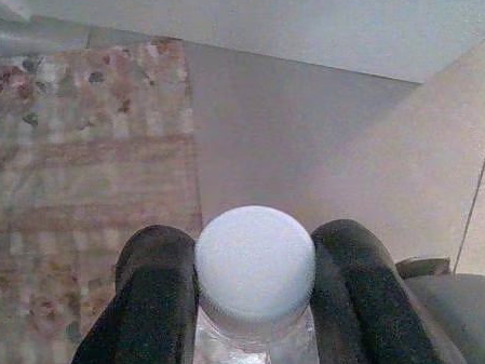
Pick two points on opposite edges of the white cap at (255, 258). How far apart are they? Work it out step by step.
True size ~ 2.8 cm
Opposite edges: (255, 206), (255, 335)
Size in pixels = 335 - 206 = 129 px
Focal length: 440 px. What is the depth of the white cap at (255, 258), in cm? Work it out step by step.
Depth = focal length * true size / size in pixels = 440 * 2.8 / 129 = 9.6 cm
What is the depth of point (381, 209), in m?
0.608
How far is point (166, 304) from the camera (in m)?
0.068
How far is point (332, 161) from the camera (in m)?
0.608
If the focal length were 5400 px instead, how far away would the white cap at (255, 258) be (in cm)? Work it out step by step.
Depth = focal length * true size / size in pixels = 5400 * 2.8 / 129 = 117.2 cm
